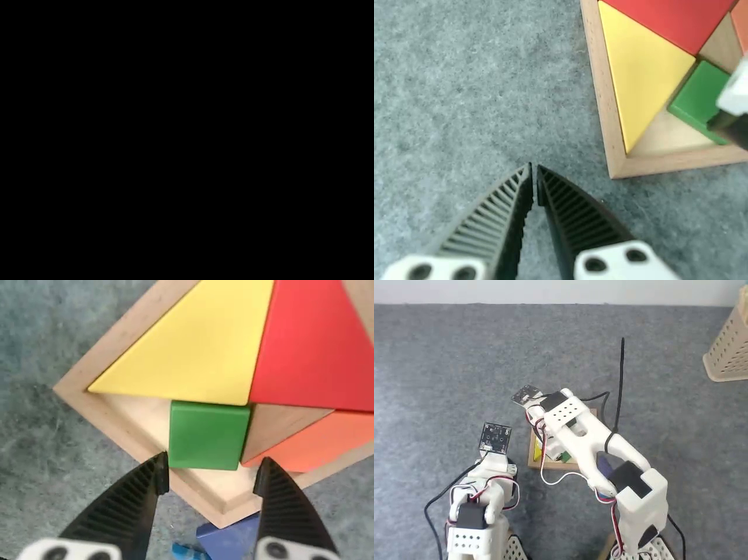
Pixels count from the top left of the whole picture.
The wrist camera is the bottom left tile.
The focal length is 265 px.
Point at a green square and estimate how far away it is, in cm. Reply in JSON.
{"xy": [207, 434], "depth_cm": 12.1}
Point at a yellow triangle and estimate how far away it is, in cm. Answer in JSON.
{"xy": [193, 344], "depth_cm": 10.3}
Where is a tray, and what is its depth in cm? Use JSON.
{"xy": [116, 428], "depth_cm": 12.3}
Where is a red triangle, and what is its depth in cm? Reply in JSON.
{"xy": [315, 344], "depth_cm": 10.0}
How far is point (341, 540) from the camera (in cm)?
17.4
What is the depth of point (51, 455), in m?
0.14
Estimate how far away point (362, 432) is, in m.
0.12
